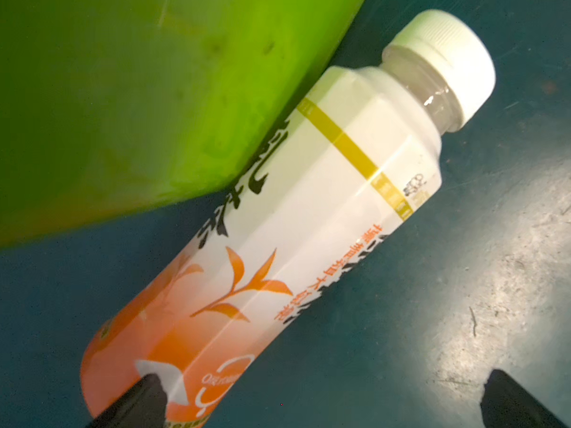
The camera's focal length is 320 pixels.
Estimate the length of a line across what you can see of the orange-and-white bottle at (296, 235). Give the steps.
Physical size ≈ 4.8 cm
Endpoints: (236, 182), (341, 274)
Apparent size = √((341 - 236)² + (274 - 182)²) = 140 px
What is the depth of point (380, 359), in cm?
16.3
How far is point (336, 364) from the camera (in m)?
0.165
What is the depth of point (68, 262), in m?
0.172
